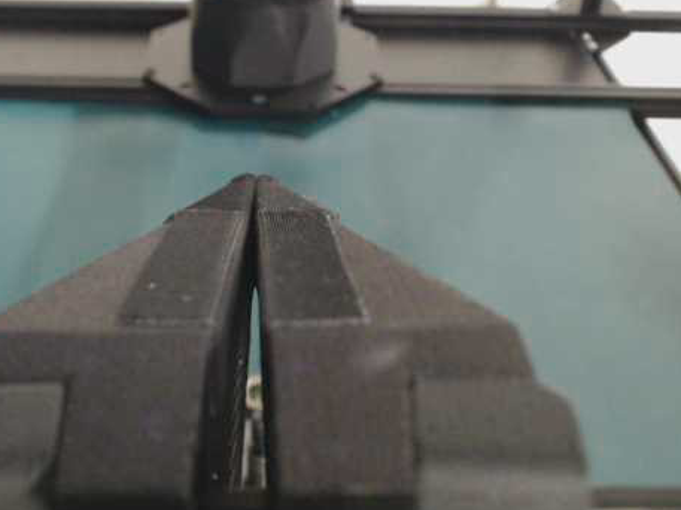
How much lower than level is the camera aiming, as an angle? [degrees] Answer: about 37 degrees
